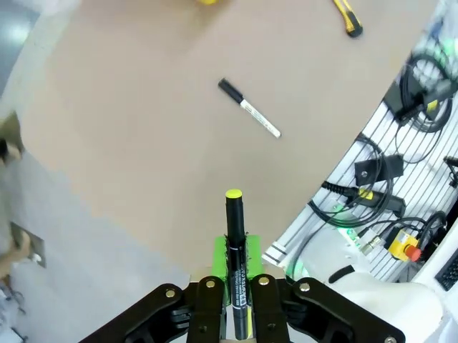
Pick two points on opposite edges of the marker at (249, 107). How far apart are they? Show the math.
Actual size ≈ 14.0 cm
Opposite edges: (220, 80), (280, 136)
Apparent size = sqrt((280 - 220)^2 + (136 - 80)^2) = 82 px
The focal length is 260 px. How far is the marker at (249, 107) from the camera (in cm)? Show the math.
Depth = focal length * actual size / apparent size = 260 * 14.0 / 82 = 44.4 cm
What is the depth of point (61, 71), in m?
0.417
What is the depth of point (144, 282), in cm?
156.0
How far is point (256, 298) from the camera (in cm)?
9.3
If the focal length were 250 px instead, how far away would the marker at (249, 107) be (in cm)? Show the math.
Depth = focal length * actual size / apparent size = 250 * 14.0 / 82 = 42.7 cm
